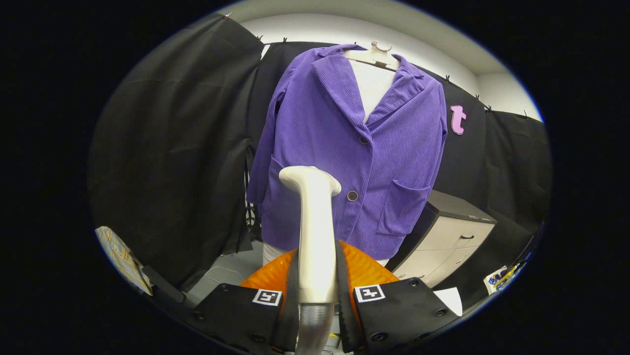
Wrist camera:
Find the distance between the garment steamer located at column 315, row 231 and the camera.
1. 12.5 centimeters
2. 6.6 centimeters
1
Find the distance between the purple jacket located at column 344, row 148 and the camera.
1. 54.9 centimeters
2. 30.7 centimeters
2
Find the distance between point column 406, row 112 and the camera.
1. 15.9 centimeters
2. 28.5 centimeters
2
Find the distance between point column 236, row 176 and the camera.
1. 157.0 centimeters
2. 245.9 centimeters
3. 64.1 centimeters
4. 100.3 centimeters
4
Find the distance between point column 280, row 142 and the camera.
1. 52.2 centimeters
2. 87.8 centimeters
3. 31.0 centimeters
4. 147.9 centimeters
3
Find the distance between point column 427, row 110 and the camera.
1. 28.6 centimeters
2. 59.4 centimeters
1
